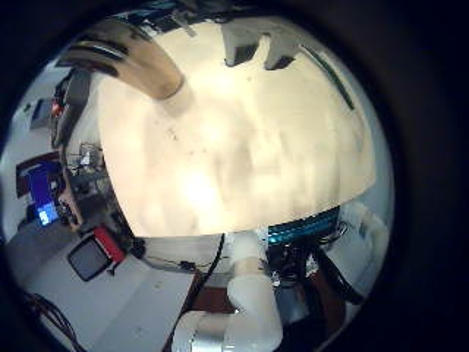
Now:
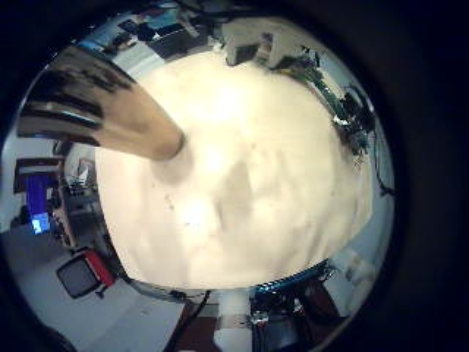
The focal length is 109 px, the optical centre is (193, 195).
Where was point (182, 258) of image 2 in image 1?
[188, 196]
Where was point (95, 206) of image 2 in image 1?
[100, 183]
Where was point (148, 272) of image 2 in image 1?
[154, 222]
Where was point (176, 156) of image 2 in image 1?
[176, 93]
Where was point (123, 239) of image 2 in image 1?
[128, 190]
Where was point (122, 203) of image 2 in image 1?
[126, 150]
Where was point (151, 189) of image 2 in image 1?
[153, 127]
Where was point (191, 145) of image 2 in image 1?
[191, 86]
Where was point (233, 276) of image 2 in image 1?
[244, 213]
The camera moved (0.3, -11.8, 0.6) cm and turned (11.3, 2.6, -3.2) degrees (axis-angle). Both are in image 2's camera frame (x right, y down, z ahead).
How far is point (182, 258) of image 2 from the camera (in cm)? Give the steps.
Same point in image 1: (188, 196)
Lens distortion: too large to triangulate
Depth by eye ≈ 27.6 cm
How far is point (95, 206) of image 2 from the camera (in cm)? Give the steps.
Same point in image 1: (100, 183)
Lens distortion: too large to triangulate
Depth by eye ≈ 141.0 cm
